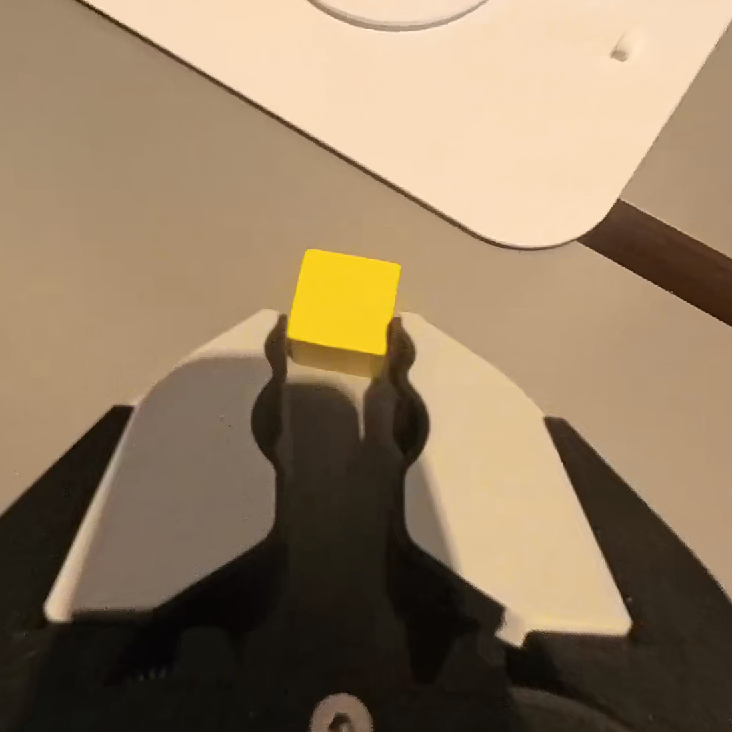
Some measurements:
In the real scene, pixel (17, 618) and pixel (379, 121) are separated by 6.4 in, point to point.
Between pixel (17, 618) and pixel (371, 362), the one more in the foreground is pixel (17, 618).
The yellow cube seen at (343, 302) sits 5.3 in from the camera.
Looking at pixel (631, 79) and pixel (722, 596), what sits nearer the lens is pixel (722, 596).
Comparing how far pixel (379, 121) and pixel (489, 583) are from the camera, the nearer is pixel (489, 583).
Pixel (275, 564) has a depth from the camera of 3.0 in.
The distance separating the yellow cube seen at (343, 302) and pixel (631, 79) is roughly 5.1 in.
